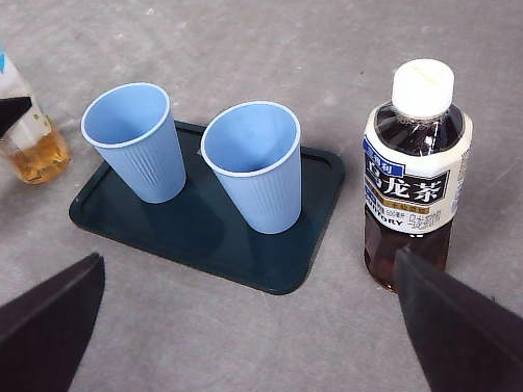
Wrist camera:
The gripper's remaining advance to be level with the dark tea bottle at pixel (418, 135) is 5.7 inches.
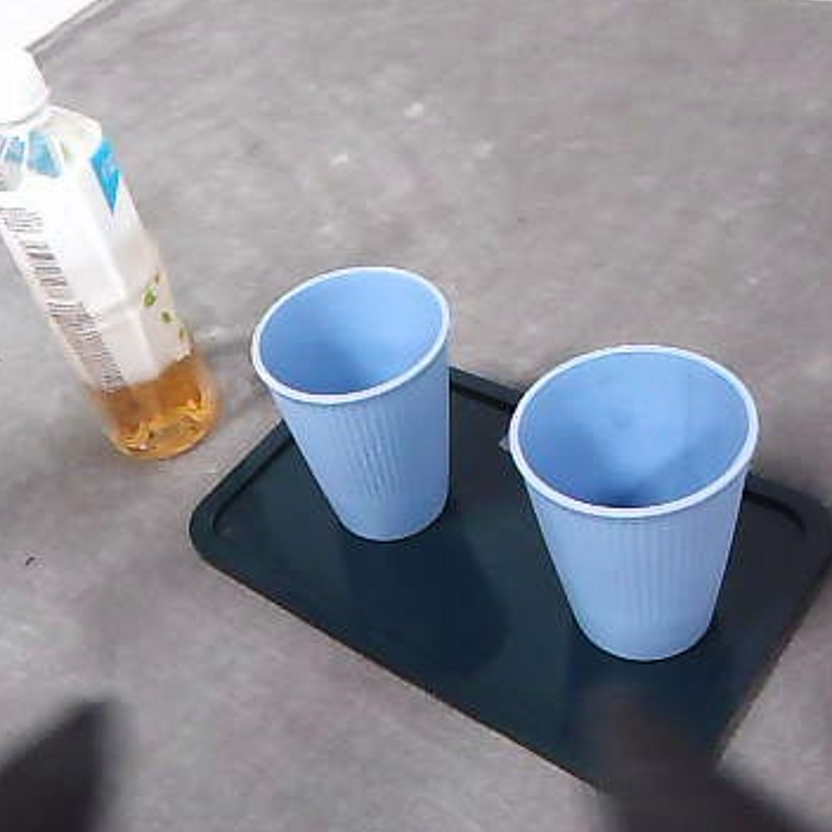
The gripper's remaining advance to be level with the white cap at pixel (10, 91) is 14.7 inches.
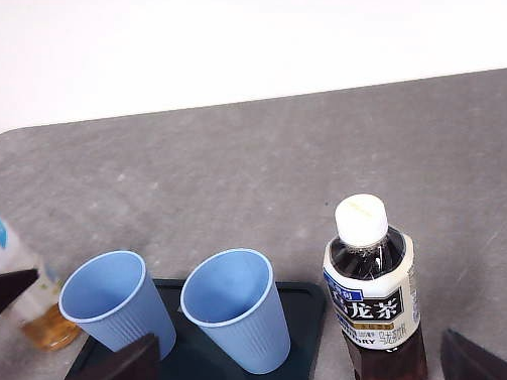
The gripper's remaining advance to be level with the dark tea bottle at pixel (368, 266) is 5.9 inches.
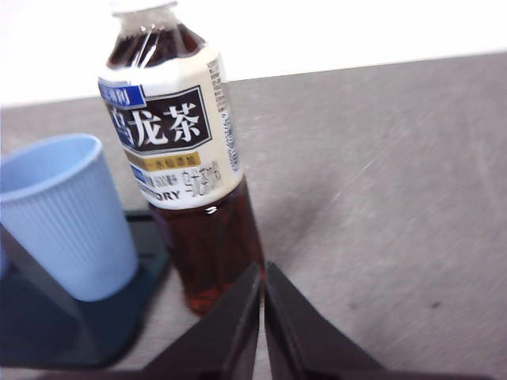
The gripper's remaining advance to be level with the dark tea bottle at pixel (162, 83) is 2.0 inches.
